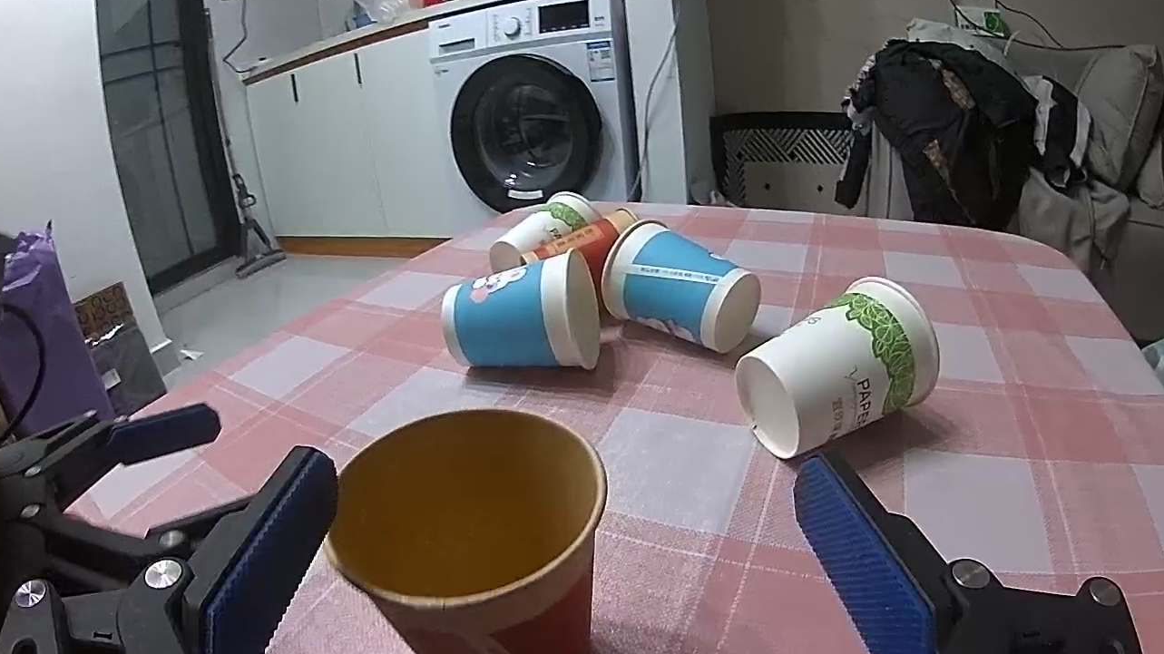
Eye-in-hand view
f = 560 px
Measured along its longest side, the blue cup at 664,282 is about 101 mm.
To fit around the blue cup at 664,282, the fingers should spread 58 mm.
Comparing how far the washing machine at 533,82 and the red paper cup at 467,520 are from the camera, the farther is the washing machine.
